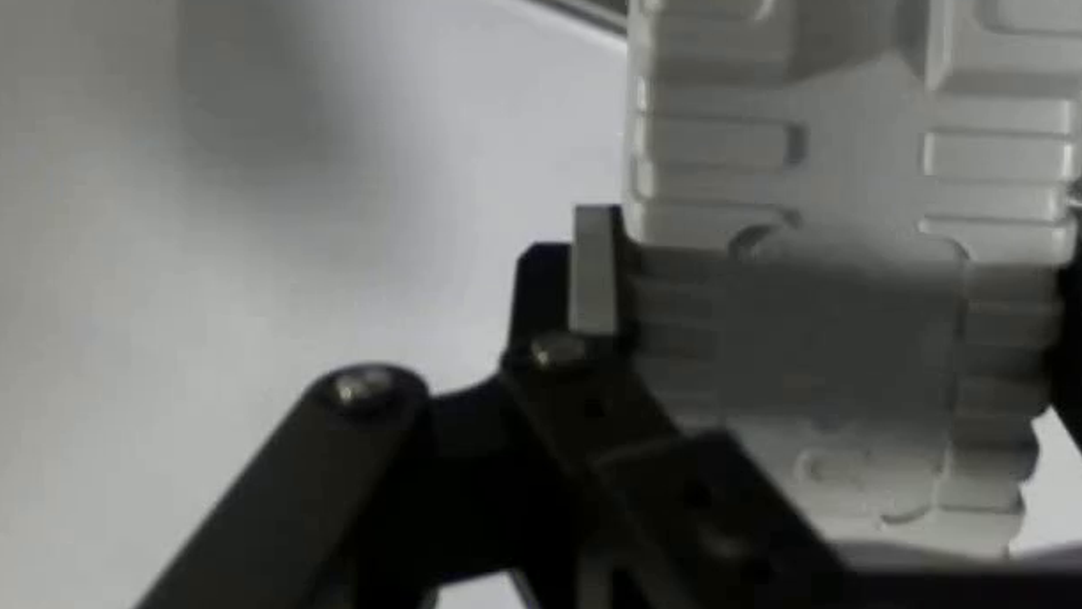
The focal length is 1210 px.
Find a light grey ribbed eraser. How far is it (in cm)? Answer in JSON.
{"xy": [868, 50], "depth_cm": 14.5}
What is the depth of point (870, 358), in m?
0.15
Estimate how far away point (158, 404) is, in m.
0.41
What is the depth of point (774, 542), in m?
0.09
